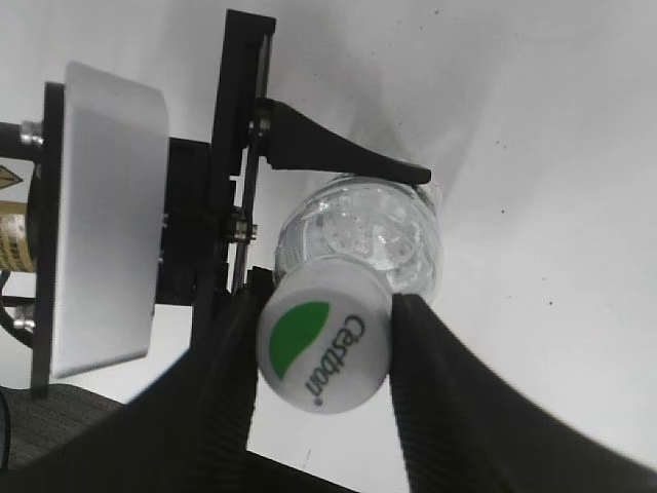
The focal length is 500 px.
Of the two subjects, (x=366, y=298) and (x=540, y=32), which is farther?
(x=540, y=32)

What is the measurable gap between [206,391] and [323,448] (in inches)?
11.15

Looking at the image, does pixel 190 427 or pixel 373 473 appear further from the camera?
pixel 373 473

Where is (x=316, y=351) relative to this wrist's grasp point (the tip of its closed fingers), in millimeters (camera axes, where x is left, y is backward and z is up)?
(2, 7, -3)

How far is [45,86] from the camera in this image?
0.401 ft

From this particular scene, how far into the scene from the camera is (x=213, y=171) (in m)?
0.190

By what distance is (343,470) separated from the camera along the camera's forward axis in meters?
0.336

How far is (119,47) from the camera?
0.972ft

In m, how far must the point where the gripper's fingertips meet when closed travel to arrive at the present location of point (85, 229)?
0.063

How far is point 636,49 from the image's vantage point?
23.0 cm

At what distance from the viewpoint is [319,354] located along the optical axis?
11.4 centimetres

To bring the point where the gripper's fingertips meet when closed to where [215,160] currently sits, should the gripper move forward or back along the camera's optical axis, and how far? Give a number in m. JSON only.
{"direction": "forward", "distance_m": 0.070}

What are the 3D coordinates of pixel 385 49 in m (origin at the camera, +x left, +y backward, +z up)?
(-0.028, -0.259, 0.091)

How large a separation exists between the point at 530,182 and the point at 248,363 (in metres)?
0.199

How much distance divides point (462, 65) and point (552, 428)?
215 mm

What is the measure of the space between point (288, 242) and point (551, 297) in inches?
6.40

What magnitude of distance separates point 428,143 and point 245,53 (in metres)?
0.110

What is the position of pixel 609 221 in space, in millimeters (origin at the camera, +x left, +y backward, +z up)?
(-138, -252, 3)

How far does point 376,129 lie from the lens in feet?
0.888

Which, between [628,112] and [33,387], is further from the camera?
[628,112]

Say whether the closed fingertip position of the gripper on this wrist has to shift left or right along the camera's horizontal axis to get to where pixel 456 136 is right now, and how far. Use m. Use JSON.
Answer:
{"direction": "right", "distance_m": 0.066}

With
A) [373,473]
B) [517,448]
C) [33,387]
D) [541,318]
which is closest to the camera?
[517,448]

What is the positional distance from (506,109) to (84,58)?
24.4cm

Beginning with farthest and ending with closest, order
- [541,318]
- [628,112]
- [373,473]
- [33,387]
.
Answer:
[373,473], [541,318], [628,112], [33,387]

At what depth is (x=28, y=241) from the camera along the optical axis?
0.177 meters

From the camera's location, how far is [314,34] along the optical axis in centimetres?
26.6

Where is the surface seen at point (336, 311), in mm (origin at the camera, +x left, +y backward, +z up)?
(-1, -113, -19)
